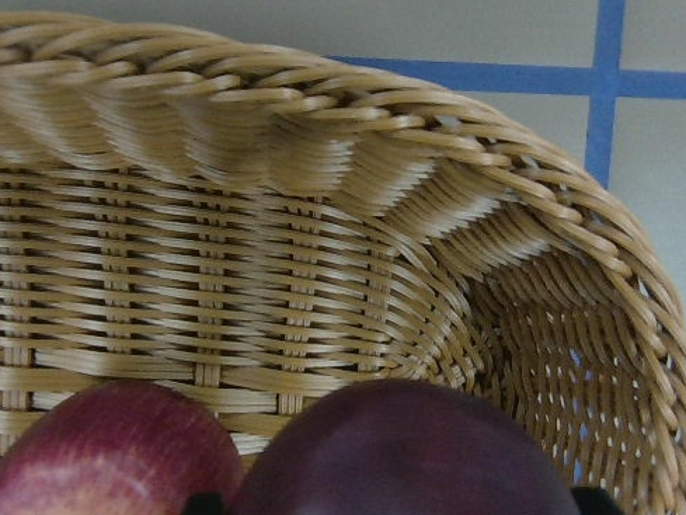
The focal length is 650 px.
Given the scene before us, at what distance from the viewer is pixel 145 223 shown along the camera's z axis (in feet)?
0.729

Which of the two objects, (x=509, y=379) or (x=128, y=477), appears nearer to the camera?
(x=128, y=477)

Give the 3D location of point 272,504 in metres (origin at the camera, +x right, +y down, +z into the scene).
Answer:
(-0.015, 0.051, 0.134)

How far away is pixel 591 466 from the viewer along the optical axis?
218 millimetres

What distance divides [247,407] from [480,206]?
0.356 feet

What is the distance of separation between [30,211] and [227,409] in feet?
0.309

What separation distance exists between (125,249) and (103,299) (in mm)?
20

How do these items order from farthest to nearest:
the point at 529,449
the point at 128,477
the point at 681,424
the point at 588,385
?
1. the point at 588,385
2. the point at 681,424
3. the point at 128,477
4. the point at 529,449

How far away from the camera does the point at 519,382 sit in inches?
9.50

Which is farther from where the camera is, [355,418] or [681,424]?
[681,424]

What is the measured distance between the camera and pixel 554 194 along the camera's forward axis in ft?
0.572

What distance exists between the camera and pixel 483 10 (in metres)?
0.233

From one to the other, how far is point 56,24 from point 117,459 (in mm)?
109

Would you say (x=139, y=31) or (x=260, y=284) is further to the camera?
(x=260, y=284)

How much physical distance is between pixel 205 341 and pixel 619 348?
0.442 feet

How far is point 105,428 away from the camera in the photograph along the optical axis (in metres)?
0.179

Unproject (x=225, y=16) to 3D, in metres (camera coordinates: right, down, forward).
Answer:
(-0.040, -0.083, 0.226)

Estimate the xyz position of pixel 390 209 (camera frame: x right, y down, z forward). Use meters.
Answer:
(0.016, -0.016, 0.220)

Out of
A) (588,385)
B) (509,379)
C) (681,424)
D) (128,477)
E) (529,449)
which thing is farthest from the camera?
(509,379)

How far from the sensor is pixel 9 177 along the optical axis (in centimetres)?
21.4

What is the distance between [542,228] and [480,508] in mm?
88

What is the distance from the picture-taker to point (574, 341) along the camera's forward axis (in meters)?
0.214

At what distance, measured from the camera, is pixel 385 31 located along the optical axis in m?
0.231
